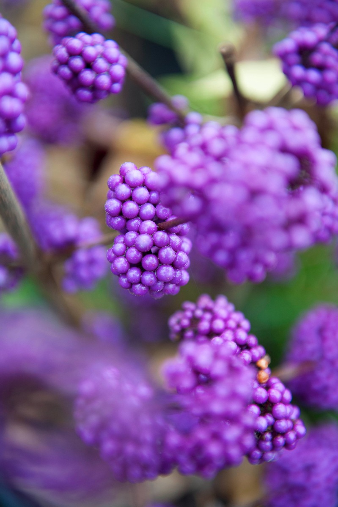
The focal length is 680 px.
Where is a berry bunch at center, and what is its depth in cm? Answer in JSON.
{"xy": [144, 235], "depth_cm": 13.3}
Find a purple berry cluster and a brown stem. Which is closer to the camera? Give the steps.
Purple berry cluster: at (249, 352), depth: about 14.4 cm
Brown stem: at (231, 73), depth: about 17.4 cm
Comparison: 14.4 < 17.4
Answer: purple berry cluster
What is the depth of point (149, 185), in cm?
13.6
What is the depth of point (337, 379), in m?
0.182
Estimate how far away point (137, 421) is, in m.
0.161
